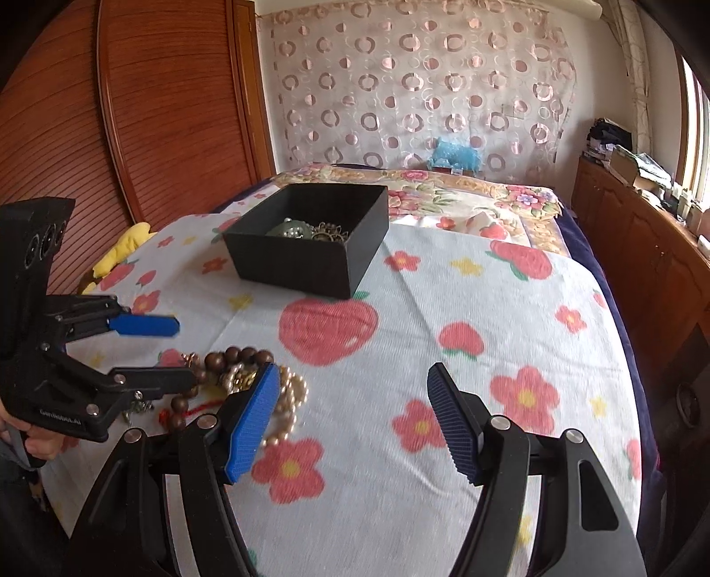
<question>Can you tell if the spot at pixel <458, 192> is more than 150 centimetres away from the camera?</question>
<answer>no</answer>
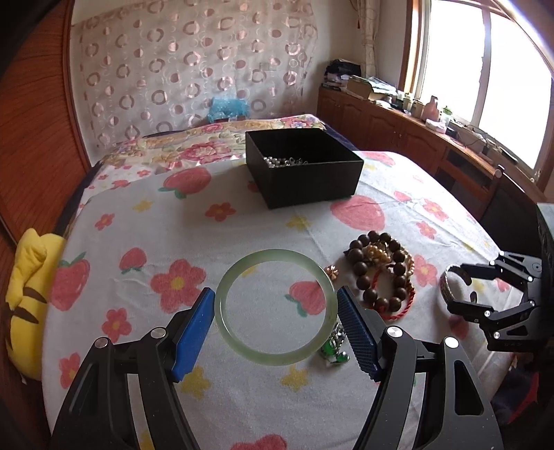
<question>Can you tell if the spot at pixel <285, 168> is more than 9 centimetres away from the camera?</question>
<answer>yes</answer>
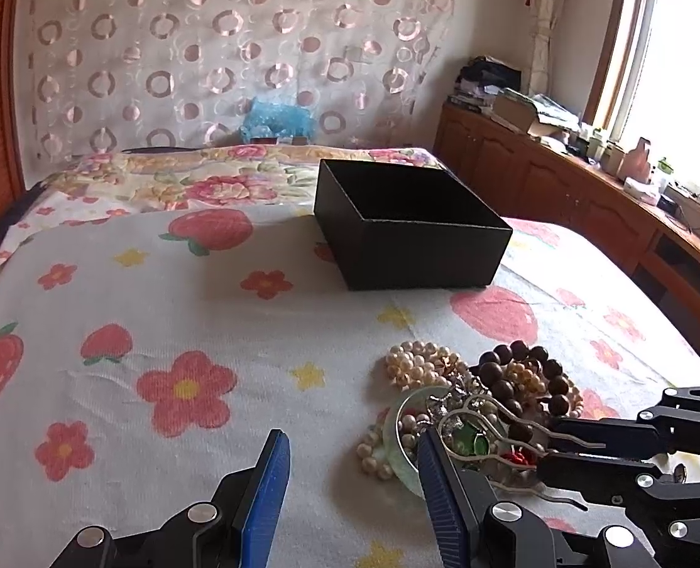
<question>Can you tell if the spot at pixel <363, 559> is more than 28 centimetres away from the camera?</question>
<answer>no</answer>
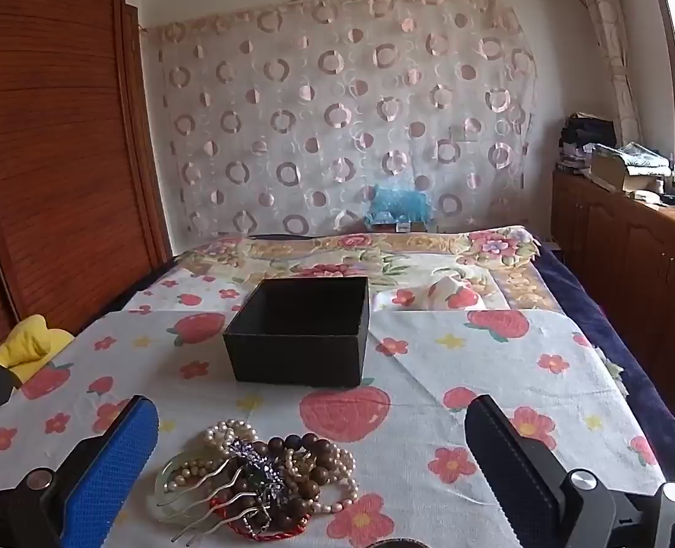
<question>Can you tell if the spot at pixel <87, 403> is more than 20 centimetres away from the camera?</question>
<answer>yes</answer>
